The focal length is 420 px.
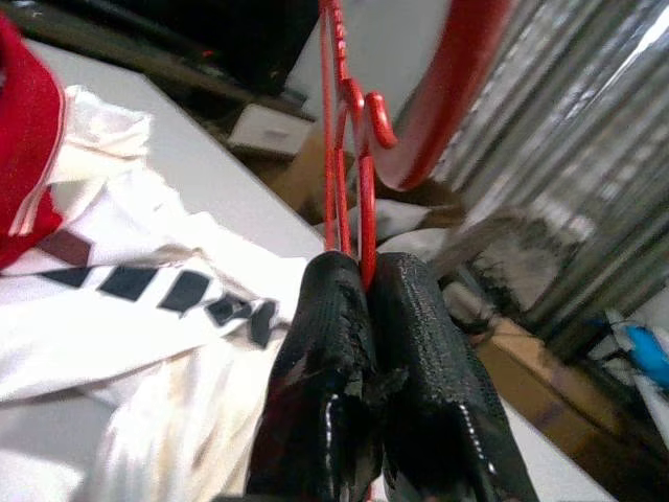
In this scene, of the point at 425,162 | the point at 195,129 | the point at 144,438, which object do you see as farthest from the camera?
the point at 195,129

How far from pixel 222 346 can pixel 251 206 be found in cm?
41.3

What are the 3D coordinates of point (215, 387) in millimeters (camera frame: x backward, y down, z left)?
(-271, 90, 75)

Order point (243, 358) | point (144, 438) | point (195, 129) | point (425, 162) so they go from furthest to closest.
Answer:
point (195, 129)
point (243, 358)
point (144, 438)
point (425, 162)

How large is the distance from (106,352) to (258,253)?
18.3cm

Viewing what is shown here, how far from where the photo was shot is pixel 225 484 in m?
0.268

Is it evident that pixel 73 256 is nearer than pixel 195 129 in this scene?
Yes

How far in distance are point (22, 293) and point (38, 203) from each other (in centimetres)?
6.0

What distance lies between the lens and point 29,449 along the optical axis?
20.7cm

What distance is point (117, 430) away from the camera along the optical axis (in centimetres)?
21.2

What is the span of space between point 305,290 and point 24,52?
243 mm

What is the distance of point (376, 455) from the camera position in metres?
0.064

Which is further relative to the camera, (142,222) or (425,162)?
(142,222)

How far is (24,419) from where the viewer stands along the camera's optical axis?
21.9 centimetres

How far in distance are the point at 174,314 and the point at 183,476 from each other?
95 millimetres

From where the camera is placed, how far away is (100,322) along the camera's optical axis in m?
0.263

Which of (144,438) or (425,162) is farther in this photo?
(144,438)

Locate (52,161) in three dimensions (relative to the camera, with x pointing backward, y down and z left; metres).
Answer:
(-0.245, -0.050, 0.162)

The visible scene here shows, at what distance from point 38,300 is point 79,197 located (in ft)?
0.227

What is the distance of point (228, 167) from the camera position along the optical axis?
2.492 feet

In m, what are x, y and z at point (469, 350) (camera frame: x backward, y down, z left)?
(-0.068, 0.017, -0.022)

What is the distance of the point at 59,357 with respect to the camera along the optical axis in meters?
0.239

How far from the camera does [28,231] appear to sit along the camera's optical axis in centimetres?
25.3
